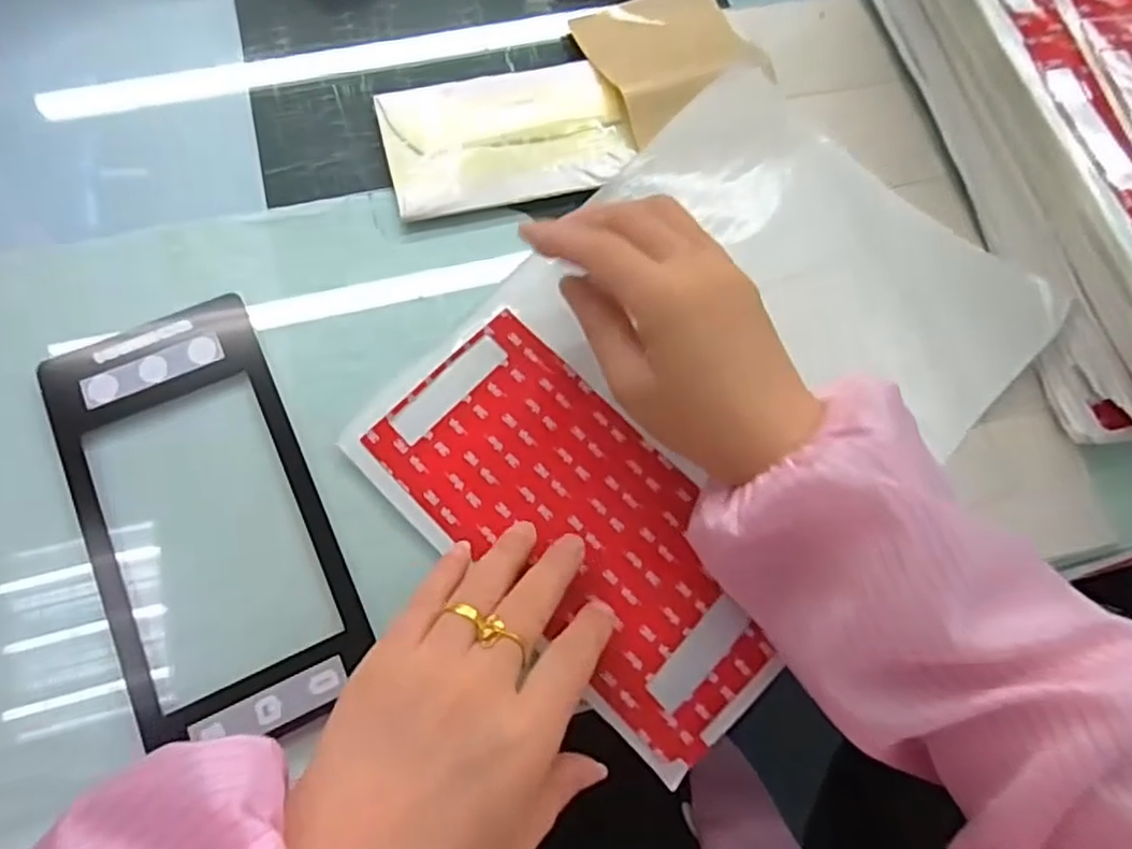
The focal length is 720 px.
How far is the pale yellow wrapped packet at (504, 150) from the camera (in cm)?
39.5
